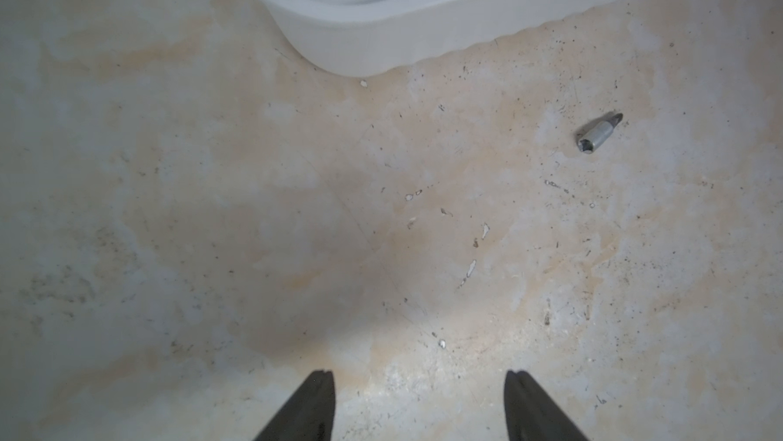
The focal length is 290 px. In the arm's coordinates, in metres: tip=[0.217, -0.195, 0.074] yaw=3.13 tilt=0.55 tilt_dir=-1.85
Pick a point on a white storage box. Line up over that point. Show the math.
White storage box: at (379, 15)
Going straight down, the gripper lands at: (389, 315)
Error right in the image ≈ -0.010 m
Error up in the image ≈ 0.109 m
Image right, in the arm's axes = (cos(yaw), sin(yaw)) = (cos(3.13), sin(3.13)) = (-1.000, 0.012)
Image up, in the arm's axes = (-sin(yaw), cos(yaw)) = (-0.012, -1.000)
Move = error right × image right + error up × image up = -0.010 × (-1.000, 0.012) + 0.109 × (-0.012, -1.000) = (0.009, -0.109) m
Goal = tip + move = (0.217, -0.195) + (0.009, -0.109) = (0.226, -0.304) m
Distance to move = √(0.009² + (-0.109)²) = 0.109 m
Lined up already (within 0.02 m)? 0.109 ≥ 0.02, so no
